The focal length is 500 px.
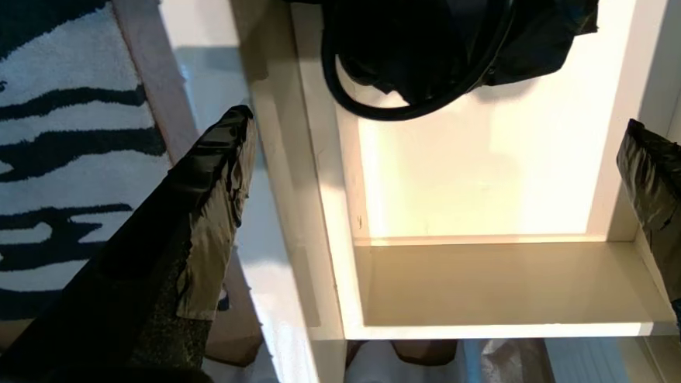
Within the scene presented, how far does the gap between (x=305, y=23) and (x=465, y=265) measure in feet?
0.657

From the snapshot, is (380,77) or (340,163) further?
(340,163)

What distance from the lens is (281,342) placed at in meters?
0.211

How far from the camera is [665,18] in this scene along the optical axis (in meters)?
0.228

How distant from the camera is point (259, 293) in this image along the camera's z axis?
0.193m

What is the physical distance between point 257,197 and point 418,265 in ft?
0.611

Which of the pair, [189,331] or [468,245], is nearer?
[189,331]

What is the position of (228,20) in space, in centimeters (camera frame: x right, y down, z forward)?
(-2.9, -4.4, 12.9)

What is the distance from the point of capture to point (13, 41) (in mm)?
592

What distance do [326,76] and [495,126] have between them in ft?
0.480

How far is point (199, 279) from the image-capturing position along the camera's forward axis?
9.2 centimetres

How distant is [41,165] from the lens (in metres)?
0.696

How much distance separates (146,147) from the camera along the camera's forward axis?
2.192 ft

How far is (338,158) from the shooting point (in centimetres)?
23.1

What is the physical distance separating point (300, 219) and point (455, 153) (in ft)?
0.433

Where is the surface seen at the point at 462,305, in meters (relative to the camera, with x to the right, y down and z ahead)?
(0.074, 0.069, 0.302)

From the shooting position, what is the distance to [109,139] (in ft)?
2.174

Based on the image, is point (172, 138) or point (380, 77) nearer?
point (380, 77)

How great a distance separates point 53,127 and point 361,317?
542 millimetres

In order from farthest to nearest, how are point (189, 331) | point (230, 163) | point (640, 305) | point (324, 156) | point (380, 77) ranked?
point (640, 305) → point (324, 156) → point (380, 77) → point (230, 163) → point (189, 331)

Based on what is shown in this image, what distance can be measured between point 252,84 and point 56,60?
0.560 m

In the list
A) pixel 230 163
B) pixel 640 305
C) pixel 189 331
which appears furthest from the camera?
pixel 640 305

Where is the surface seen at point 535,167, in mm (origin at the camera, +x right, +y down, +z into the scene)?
(118, -15, 292)
